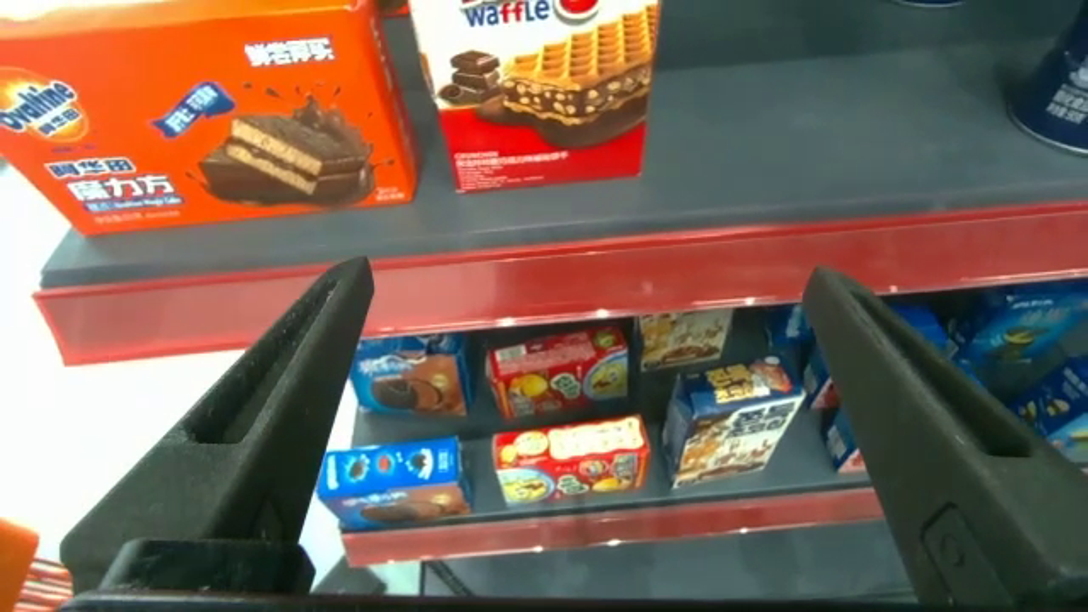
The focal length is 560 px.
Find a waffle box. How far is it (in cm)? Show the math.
Pixel: (538, 65)
Endpoints: (434, 96), (648, 96)
Size in the image = 648 - 434 = 214 px
True size ~ 9.1 cm
Distance = focal length * true size / size in the image = 560 * 9.1 / 214 = 23.8 cm
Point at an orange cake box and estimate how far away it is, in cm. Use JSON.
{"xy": [209, 113], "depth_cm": 22.0}
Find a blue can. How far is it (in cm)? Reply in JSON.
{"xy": [1048, 104], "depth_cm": 28.2}
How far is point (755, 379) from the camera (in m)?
0.474
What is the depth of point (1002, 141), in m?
0.290
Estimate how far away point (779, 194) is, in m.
0.268
